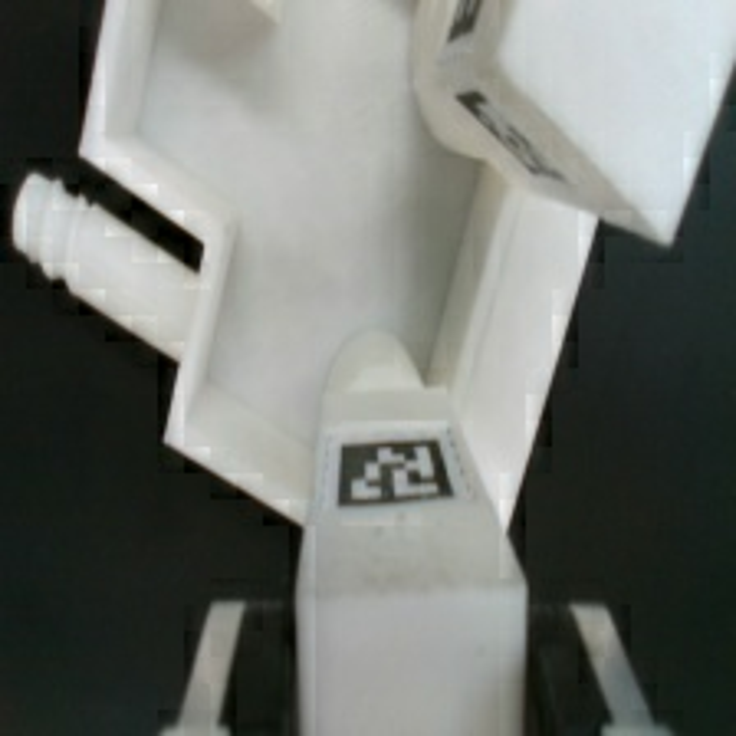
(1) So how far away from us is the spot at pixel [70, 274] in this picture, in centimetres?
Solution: From the lens, the spot at pixel [70, 274] is about 13.3 cm away.
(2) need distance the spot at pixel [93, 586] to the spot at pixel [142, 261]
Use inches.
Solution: As the crow flies, the spot at pixel [93, 586] to the spot at pixel [142, 261] is 2.7 in.
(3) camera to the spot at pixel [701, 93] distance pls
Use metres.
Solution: Seen from the camera, the spot at pixel [701, 93] lies at a depth of 0.072 m.
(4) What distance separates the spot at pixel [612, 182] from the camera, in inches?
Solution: The spot at pixel [612, 182] sits 2.9 in from the camera.
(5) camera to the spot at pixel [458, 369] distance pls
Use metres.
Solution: The z-distance from the camera to the spot at pixel [458, 369] is 0.138 m.
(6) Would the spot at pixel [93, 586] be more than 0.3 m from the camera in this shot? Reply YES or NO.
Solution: NO
